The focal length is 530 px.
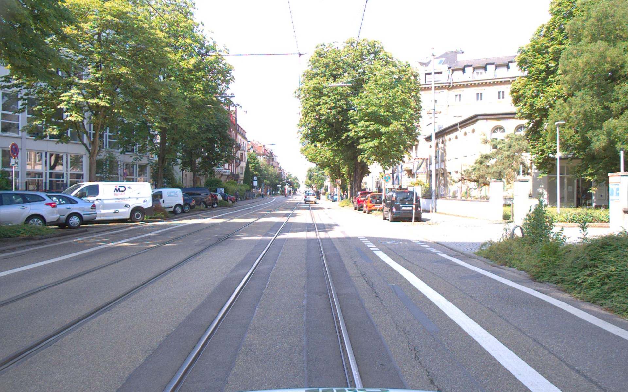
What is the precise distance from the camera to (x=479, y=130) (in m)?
47.3

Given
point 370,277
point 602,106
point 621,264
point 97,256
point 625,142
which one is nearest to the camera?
point 621,264

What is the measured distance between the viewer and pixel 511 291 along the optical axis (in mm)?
8409

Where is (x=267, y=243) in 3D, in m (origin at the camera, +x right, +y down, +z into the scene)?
(-1.47, 1.39, 15.11)

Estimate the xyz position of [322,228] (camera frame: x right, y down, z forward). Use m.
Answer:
(0.16, 1.39, 21.45)

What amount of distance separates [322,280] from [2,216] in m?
14.5

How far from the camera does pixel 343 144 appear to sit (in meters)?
57.4

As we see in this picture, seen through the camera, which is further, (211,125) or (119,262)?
(211,125)

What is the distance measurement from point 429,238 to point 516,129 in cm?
3132

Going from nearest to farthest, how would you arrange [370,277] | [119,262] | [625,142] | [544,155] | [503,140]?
[370,277]
[119,262]
[625,142]
[544,155]
[503,140]

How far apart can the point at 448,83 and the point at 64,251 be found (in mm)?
68232

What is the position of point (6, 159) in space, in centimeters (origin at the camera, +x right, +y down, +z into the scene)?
(-2161, -219, 3652)

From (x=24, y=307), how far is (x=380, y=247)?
9793mm

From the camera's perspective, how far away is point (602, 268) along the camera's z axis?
843 cm

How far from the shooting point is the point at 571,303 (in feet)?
24.9

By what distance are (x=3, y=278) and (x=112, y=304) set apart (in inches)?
134

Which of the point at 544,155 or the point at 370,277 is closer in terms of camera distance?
the point at 370,277

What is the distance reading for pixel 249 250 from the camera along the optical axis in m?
13.5

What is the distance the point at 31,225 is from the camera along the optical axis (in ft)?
56.8

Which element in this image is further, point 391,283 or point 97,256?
point 97,256

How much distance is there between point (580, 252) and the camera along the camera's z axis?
367 inches

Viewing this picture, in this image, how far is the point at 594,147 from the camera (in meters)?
26.7

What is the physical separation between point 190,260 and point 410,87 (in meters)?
45.7
